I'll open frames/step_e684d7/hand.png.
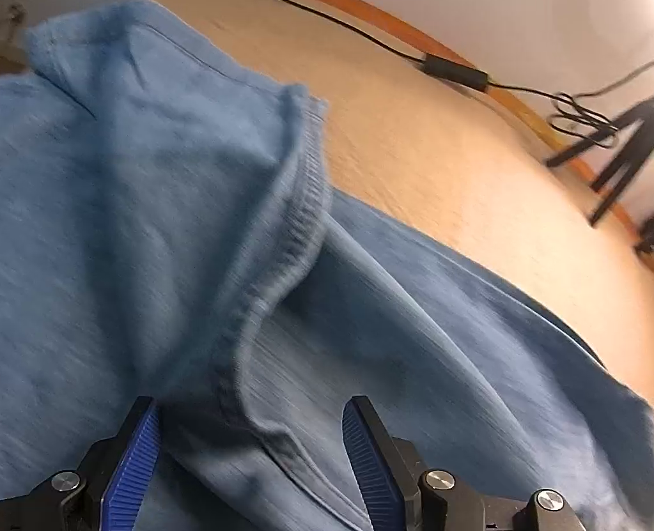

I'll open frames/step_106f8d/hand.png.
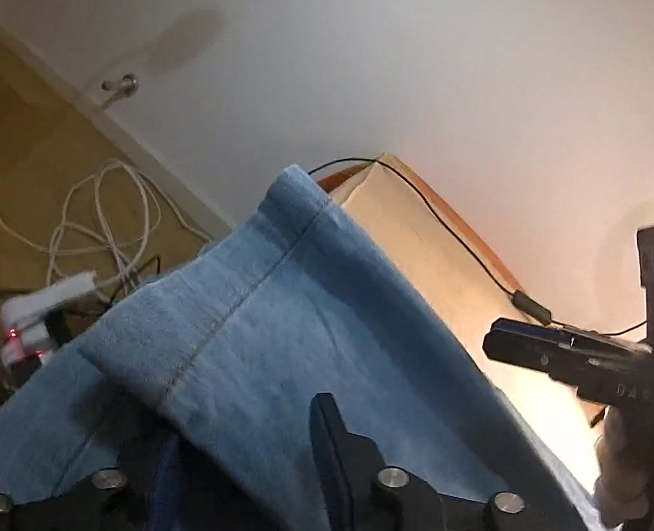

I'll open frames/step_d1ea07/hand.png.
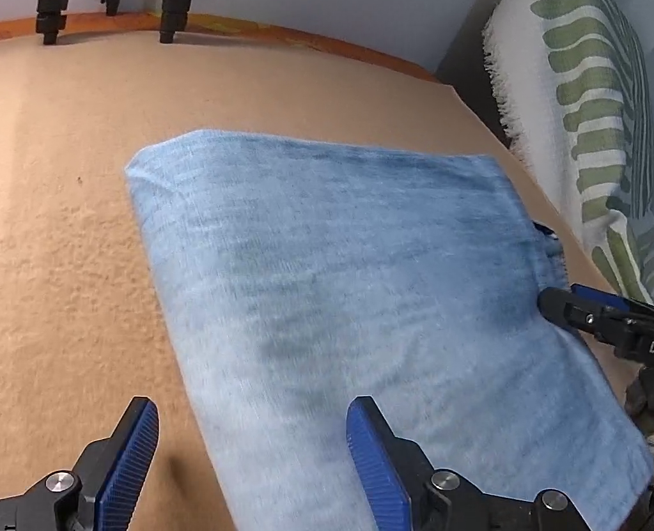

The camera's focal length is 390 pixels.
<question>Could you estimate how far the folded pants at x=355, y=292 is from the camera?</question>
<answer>0.140 m</answer>
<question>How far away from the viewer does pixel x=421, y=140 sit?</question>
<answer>0.343 m</answer>
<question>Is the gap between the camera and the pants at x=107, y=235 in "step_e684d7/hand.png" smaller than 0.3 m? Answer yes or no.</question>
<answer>yes</answer>
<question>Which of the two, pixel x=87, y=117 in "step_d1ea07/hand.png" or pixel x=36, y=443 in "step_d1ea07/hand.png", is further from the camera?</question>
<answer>pixel x=87, y=117 in "step_d1ea07/hand.png"</answer>
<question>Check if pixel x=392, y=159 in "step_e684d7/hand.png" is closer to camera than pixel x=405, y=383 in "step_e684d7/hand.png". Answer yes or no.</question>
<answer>no</answer>
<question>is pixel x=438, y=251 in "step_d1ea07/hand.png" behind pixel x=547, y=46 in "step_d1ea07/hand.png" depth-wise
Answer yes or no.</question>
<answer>no</answer>
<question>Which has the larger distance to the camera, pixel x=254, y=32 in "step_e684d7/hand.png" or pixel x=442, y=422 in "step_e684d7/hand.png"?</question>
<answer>pixel x=254, y=32 in "step_e684d7/hand.png"</answer>
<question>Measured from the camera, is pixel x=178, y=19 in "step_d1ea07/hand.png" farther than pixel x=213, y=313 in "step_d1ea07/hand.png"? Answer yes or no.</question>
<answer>yes</answer>
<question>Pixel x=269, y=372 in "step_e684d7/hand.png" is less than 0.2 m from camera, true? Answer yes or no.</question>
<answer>yes</answer>
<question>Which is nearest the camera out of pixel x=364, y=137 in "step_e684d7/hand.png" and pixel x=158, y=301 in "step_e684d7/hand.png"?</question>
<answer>pixel x=158, y=301 in "step_e684d7/hand.png"</answer>
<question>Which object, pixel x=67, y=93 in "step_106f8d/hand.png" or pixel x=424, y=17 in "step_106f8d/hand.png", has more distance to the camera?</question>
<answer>pixel x=67, y=93 in "step_106f8d/hand.png"</answer>
